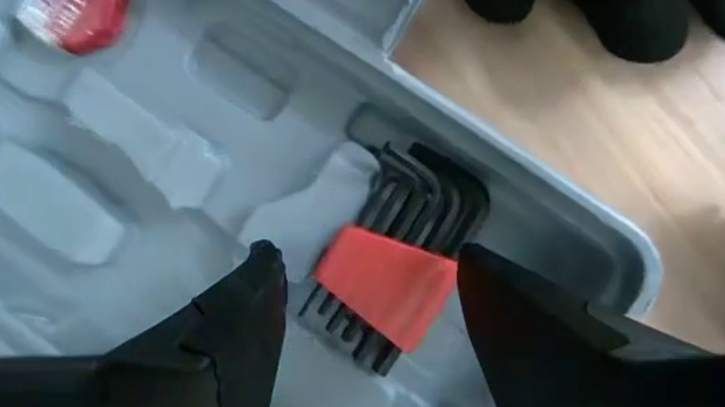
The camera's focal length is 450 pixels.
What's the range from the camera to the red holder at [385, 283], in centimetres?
12.0

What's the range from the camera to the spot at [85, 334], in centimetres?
14.1

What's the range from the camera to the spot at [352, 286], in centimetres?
12.0

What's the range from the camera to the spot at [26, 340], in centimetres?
13.7

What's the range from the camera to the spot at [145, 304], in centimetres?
14.1

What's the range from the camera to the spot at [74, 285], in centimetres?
14.2

